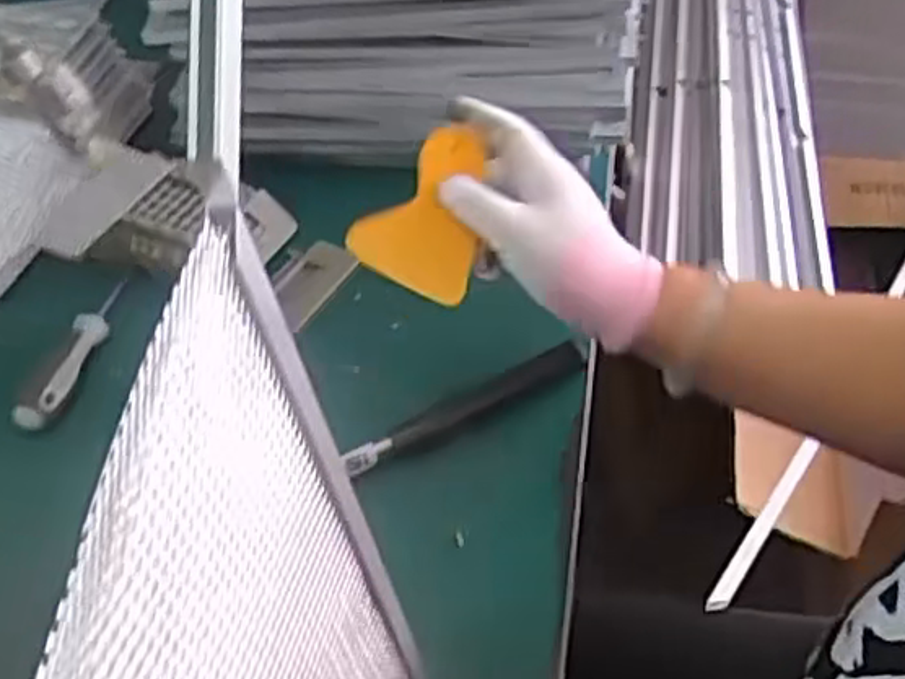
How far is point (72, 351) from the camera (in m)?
0.660
